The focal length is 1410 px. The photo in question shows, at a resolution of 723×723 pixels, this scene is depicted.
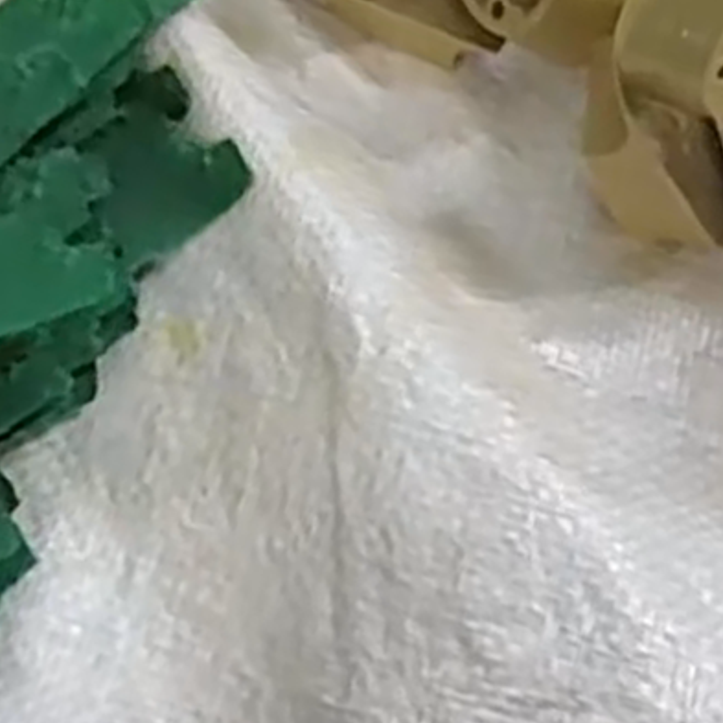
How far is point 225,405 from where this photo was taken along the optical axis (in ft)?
0.999

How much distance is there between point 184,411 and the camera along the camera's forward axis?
0.309 meters

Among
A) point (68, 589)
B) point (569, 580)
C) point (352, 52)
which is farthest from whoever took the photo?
point (352, 52)

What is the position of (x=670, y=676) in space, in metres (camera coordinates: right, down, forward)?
(0.057, 0.058, 0.267)

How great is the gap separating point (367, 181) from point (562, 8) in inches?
2.30

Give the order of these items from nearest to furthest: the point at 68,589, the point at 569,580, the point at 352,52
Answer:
the point at 569,580, the point at 68,589, the point at 352,52

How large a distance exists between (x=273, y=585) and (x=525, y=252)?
0.098 meters

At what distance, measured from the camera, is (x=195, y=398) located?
30.9 centimetres

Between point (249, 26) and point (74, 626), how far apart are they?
155mm

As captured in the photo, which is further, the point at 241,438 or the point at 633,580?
the point at 241,438

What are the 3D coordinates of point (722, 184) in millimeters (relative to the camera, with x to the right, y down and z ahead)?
(85, -41, 331)

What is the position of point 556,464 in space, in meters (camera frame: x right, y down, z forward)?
(0.038, 0.020, 0.282)

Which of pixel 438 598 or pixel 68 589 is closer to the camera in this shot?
pixel 438 598

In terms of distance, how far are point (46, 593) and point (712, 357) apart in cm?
15.4

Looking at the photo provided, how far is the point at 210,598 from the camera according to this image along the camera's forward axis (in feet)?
0.973

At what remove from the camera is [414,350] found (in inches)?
11.37

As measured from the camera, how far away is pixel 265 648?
0.945 feet

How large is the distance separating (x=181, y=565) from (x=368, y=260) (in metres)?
0.075

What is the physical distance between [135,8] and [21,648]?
0.448 feet

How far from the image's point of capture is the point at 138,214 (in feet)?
1.036

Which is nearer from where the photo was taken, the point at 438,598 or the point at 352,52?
the point at 438,598

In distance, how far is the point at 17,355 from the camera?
0.991 feet

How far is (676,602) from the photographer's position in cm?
27.5
